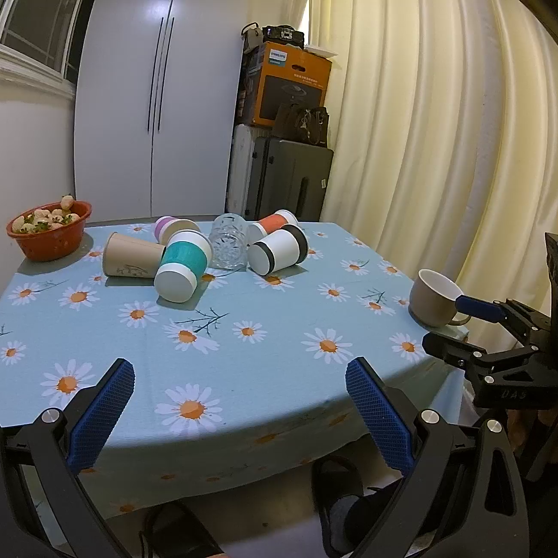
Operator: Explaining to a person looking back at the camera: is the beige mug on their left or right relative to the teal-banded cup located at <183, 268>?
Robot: left
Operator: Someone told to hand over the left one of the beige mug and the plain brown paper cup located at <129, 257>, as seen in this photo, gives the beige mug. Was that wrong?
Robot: yes
